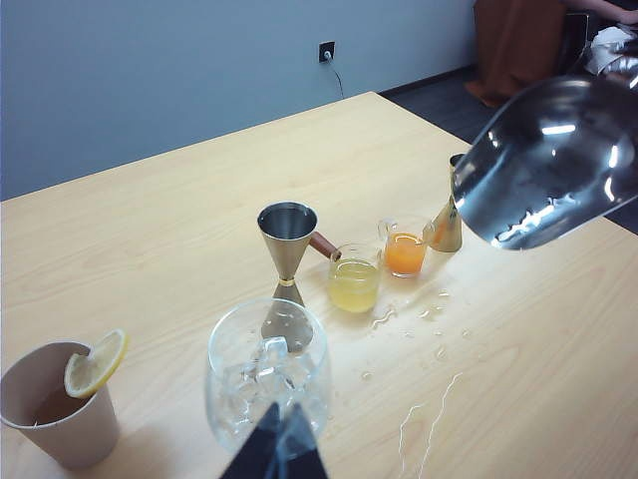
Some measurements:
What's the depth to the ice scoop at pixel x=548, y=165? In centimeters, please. ~29.8 centimeters
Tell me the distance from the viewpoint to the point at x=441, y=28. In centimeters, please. ~274.8 centimeters
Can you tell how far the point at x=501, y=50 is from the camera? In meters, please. ~2.724 meters
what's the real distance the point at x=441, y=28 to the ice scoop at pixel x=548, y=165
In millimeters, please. ~2795 millimeters
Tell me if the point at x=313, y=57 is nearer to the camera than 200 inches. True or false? true
